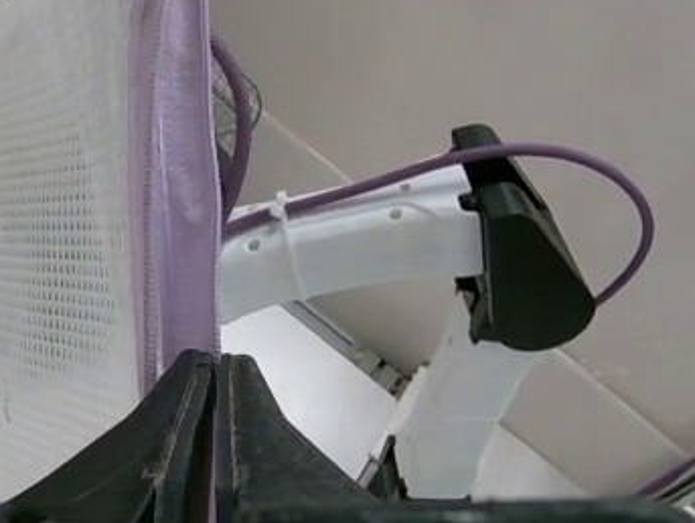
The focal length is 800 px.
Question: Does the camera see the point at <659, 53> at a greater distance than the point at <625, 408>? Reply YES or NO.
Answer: NO

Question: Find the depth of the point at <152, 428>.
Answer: 10 cm

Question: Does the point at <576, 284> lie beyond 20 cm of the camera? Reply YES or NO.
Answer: YES

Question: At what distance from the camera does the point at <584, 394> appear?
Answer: 95 cm

